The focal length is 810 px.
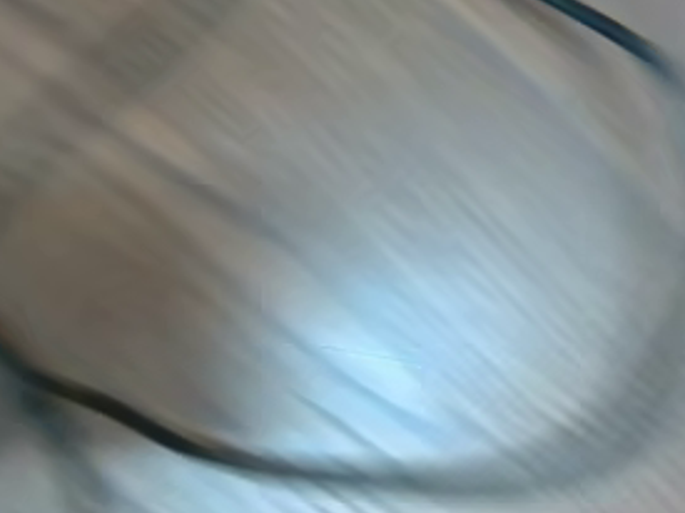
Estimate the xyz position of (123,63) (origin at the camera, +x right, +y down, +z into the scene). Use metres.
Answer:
(-0.060, -0.052, 0.219)

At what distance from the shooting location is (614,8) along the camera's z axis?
0.830ft

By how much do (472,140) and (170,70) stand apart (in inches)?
3.50

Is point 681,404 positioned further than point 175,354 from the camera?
Yes

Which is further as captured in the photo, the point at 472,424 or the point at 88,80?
the point at 472,424

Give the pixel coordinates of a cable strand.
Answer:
(210, 451)

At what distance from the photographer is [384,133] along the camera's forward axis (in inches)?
9.36

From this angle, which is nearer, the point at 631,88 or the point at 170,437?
the point at 170,437

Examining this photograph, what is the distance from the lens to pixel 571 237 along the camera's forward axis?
0.253 m

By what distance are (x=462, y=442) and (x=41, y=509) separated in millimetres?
126

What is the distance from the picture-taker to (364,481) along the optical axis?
0.788ft

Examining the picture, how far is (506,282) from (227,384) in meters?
0.089

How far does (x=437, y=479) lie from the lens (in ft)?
0.807

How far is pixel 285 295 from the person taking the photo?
0.762 ft

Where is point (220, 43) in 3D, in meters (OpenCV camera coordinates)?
(-0.034, -0.058, 0.225)

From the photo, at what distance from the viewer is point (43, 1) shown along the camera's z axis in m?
0.213

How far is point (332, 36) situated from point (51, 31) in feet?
0.252

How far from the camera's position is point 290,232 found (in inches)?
9.13
